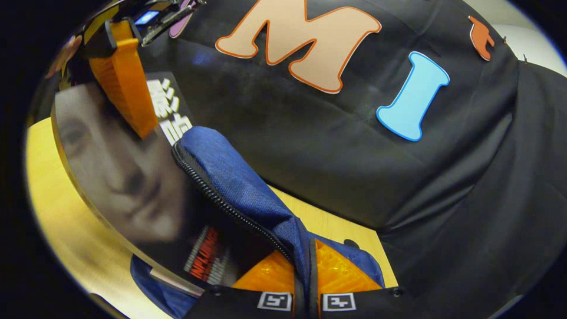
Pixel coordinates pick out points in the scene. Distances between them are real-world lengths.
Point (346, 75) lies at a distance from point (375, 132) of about 193 mm.
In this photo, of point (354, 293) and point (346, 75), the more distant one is point (346, 75).
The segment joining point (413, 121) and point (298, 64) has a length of 367 mm.
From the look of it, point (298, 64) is 426 mm from the camera.
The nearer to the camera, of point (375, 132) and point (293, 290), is point (293, 290).
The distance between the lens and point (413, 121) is 434 mm.
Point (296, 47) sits 399 mm from the camera.
